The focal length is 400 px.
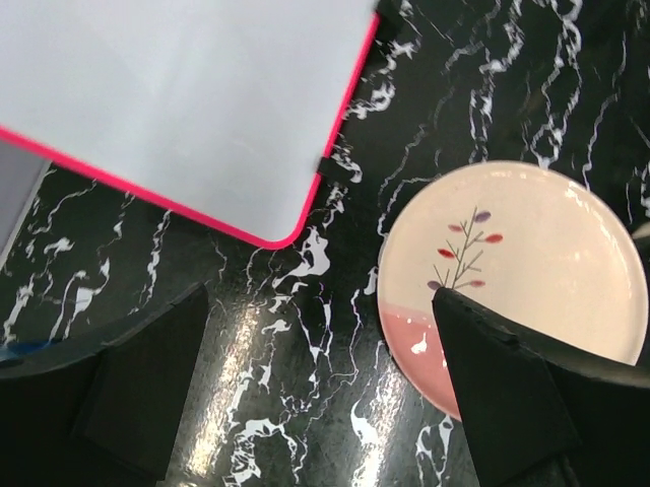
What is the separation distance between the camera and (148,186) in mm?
232

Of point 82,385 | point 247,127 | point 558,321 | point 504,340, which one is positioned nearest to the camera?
point 82,385

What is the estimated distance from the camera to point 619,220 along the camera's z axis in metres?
0.312

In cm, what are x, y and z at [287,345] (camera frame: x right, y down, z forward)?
(-3.0, 7.7, 31.1)

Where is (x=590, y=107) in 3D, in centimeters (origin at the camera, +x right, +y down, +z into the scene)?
(23.0, -12.2, 34.1)

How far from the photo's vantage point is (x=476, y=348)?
0.111 m

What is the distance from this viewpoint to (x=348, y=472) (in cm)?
29.7

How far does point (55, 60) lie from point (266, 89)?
0.121 m

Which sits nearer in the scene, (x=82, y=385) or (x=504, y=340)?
(x=82, y=385)

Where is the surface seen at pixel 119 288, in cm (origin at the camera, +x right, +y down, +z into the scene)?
(-16.6, 3.3, 31.6)

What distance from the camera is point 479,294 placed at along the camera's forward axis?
311mm

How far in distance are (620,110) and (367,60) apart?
22.5cm

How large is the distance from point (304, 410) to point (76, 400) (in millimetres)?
253

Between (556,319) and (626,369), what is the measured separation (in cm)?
26.5

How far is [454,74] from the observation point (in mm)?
345

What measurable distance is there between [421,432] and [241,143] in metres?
0.251

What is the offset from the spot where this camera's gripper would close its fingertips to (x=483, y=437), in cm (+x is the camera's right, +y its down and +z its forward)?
(4.5, 3.2, -4.3)

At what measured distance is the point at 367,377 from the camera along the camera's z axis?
0.307 metres

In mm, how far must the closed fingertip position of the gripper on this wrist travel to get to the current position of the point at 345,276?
171

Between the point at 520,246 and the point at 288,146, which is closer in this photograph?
the point at 288,146

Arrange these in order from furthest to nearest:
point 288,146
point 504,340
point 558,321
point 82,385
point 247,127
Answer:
1. point 558,321
2. point 288,146
3. point 247,127
4. point 504,340
5. point 82,385

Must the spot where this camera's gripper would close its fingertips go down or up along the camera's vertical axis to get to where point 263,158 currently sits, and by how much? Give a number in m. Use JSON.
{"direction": "up", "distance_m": 0.081}

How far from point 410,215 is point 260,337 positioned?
153mm

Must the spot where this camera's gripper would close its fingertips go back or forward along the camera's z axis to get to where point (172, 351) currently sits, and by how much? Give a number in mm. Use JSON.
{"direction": "back", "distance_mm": 34}

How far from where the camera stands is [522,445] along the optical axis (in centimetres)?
8.6

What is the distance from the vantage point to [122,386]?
88mm
